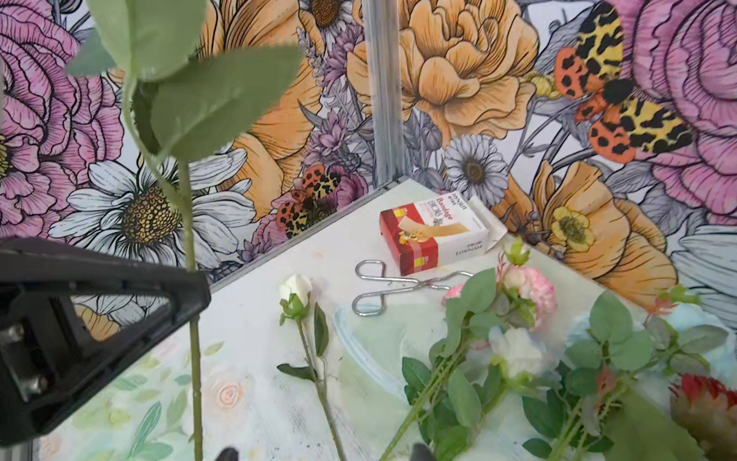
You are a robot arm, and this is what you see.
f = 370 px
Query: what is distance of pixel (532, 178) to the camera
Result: about 55.6 cm
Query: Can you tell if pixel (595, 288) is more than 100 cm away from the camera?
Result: no
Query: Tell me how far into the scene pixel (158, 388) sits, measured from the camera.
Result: about 44.6 cm
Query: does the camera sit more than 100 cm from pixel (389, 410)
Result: no
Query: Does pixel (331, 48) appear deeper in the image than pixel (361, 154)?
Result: no
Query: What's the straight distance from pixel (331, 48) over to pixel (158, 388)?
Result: about 53.0 cm
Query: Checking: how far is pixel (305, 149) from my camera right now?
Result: about 63.9 cm
